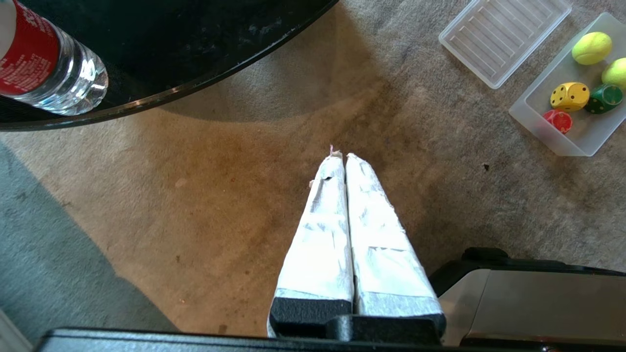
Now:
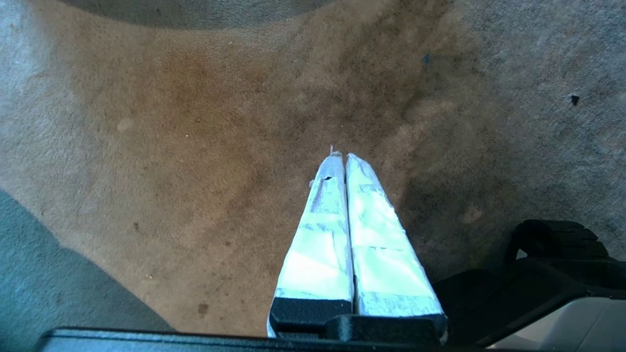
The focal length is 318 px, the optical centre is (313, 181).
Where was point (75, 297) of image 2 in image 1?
[119, 320]
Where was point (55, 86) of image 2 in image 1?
[137, 157]
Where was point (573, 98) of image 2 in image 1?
[485, 165]
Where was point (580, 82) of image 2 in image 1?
[488, 156]
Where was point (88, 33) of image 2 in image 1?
[165, 123]
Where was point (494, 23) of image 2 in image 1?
[427, 120]
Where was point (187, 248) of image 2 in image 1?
[215, 276]
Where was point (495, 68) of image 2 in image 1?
[432, 146]
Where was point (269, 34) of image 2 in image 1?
[284, 125]
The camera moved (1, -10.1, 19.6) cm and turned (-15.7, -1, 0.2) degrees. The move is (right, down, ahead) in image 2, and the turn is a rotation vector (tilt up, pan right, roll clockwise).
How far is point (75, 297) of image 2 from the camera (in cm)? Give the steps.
Same point in image 1: (119, 320)
Lens distortion: small
Without the rotation = (119, 320) rotated by (15.7, 1, -0.2) degrees = (141, 225)
Disparity in y = 225 - 297 = -72 px
Pixels from centre = 225 - 181 = 44 px
Depth = (focal length * move down - pixels from centre * move ahead) / disparity = (318 * (-10.1) - 44 * 19.6) / (-72) = (-3211.8 - 862.4) / (-72) = -4074.2 / (-72) = 56.6 cm
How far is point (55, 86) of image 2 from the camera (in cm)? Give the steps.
Same point in image 1: (137, 157)
Lens distortion: small
Without the rotation = (137, 157) rotated by (15.7, 1, -0.2) degrees = (134, 67)
Disparity in x = 134 - 55 = 79 px
Pixels from centre = 134 - 313 = -179 px
Depth = (focal length * move right - pixels from centre * move ahead) / disparity = (318 * 1 - (-179) * 19.6) / 79 = (318 - (-3508.4)) / 79 = 3826.4 / 79 = 48.4 cm
